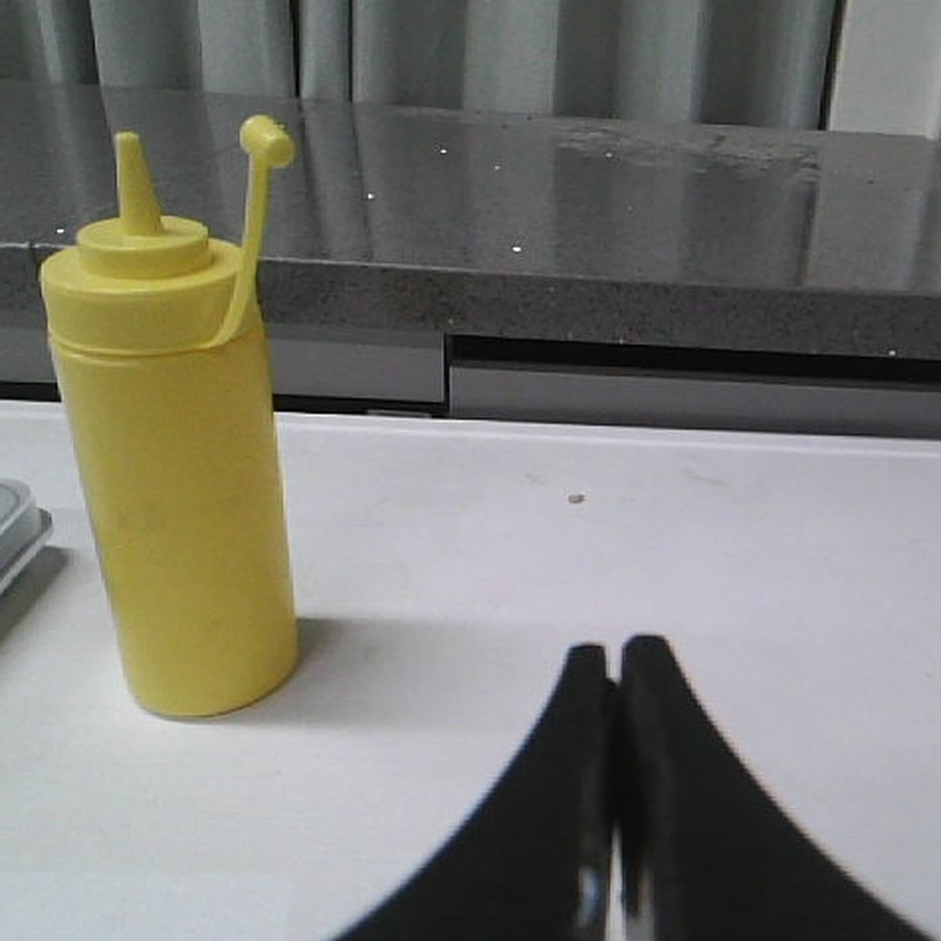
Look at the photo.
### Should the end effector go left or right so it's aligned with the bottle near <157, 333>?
Going by the photo, left.

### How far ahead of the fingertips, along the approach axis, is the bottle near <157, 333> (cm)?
The bottle near <157, 333>: 19.0 cm.

